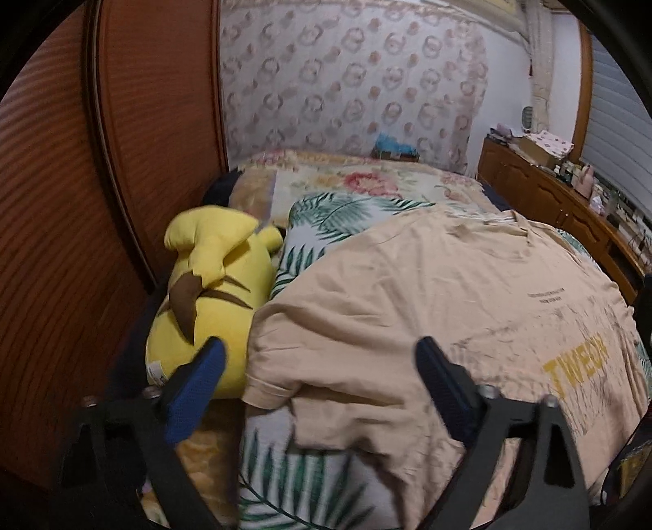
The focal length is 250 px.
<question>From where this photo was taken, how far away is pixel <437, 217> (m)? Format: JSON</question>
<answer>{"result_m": 0.330}</answer>
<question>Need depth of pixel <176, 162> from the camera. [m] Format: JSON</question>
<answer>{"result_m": 0.674}</answer>
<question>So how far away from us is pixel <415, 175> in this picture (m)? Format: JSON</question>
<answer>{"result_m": 1.212}</answer>
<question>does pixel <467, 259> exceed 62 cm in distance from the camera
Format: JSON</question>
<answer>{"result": false}</answer>
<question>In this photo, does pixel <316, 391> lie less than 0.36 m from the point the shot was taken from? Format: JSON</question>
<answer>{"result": true}</answer>
